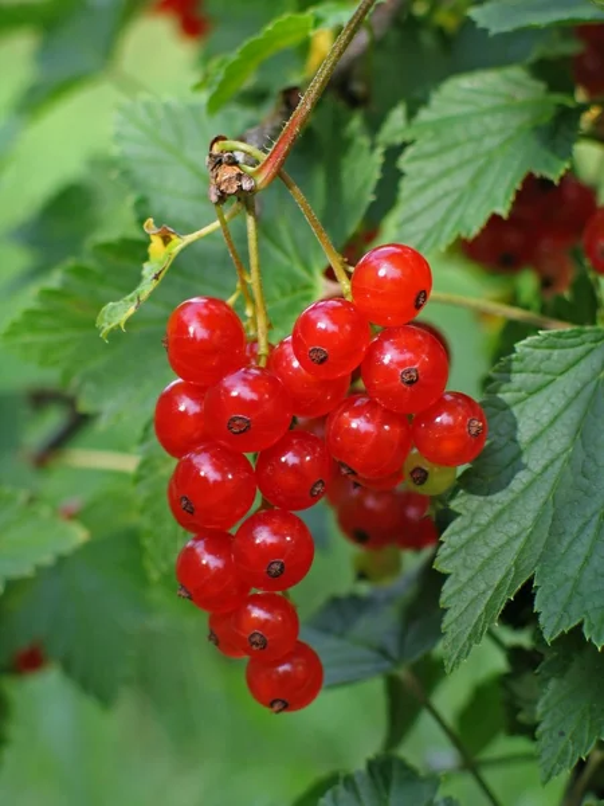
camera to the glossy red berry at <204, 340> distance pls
About 6.9 inches.
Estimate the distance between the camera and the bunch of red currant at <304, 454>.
About 7.0 inches.
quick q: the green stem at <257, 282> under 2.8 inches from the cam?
Nope.
